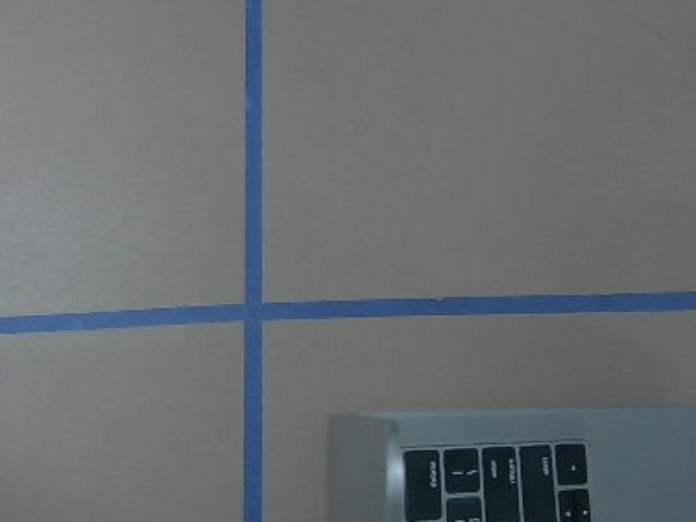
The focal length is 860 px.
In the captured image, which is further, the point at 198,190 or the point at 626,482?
the point at 198,190

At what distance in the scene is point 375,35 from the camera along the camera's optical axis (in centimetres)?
51.4

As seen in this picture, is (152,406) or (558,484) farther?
(152,406)

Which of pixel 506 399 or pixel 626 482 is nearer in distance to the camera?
pixel 626 482

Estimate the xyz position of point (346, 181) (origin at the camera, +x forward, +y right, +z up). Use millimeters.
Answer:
(493, -1, 45)

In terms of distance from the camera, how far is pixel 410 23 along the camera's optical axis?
515 millimetres

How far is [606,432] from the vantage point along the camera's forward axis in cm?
39.7

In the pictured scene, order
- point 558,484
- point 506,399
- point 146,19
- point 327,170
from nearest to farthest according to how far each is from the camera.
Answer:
point 558,484 < point 506,399 < point 327,170 < point 146,19

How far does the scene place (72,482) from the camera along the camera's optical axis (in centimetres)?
46.2

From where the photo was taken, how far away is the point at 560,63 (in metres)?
0.501

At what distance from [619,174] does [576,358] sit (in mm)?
106

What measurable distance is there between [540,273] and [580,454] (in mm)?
115

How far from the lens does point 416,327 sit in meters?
0.468

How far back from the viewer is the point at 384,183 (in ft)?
1.609

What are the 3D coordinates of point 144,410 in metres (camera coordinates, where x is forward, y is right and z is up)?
(0.468, -0.113, -0.083)

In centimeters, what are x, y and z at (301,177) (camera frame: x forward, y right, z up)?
(49.6, -2.7, 4.8)

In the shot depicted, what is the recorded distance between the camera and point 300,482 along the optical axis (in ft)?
1.477

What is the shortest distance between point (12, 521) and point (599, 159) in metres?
0.381

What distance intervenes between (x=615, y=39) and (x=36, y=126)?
34.6 cm

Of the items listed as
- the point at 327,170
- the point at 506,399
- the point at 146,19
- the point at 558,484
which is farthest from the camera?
the point at 146,19

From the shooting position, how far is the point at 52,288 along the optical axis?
491 millimetres

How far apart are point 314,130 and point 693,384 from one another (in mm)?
249

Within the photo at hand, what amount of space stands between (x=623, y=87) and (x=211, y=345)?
0.896ft
